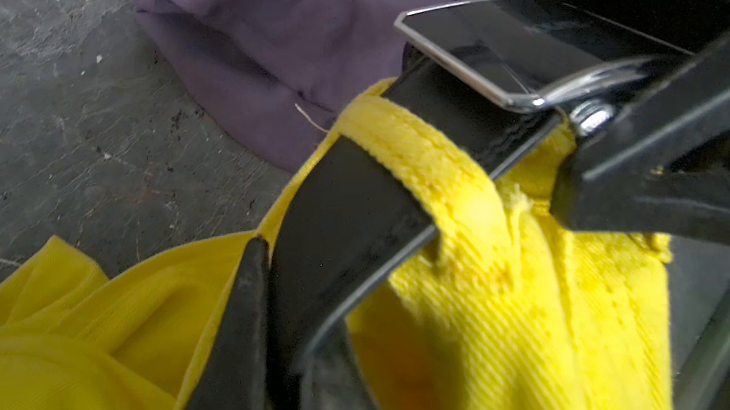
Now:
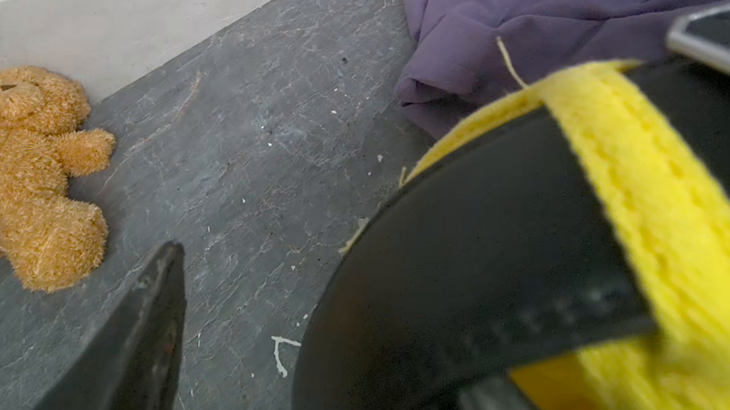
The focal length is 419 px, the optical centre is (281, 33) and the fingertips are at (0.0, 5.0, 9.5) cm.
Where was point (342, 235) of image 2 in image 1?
[33, 134]
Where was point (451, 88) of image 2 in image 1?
[189, 8]
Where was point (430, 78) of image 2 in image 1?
out of view
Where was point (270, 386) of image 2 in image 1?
out of view
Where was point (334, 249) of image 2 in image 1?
[18, 148]
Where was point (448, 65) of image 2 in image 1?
out of view
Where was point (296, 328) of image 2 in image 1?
out of view
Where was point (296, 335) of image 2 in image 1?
out of view
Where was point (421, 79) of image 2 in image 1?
out of view
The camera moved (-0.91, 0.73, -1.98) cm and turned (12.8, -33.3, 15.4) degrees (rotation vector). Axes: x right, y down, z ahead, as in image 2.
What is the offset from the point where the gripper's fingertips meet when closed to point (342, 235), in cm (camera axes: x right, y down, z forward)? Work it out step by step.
Same point in image 1: (33, 134)
Lens distortion: small, but non-square pixels can throw off triangulation
Estimated depth ≈ 33.9 cm
Right of the camera ≈ 5.0 cm
Down from the camera ≈ 15.4 cm
From the fingertips = (right, down, depth) - fingertips = (5.0, 15.4, 33.9) - (0.0, 5.0, 9.5) = (5.0, 10.4, 24.4) cm
Between the fingers? no
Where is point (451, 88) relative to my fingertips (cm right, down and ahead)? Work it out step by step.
Same point in image 1: (189, 8)
Lens distortion: small
With the camera's turn undone = (189, 8) rotated by (-12.8, 33.3, -15.4) degrees = (450, 97)
Disparity in y = 97 - 88 = 9 px, too small to triangulate
Estimated depth ≈ 32.6 cm
Right of the camera ≈ 13.3 cm
Down from the camera ≈ 4.0 cm
From the fingertips = (right, down, depth) - fingertips = (13.3, 4.0, 32.6) - (0.0, 5.0, 9.5) = (13.3, -1.0, 23.1) cm
Between the fingers? no
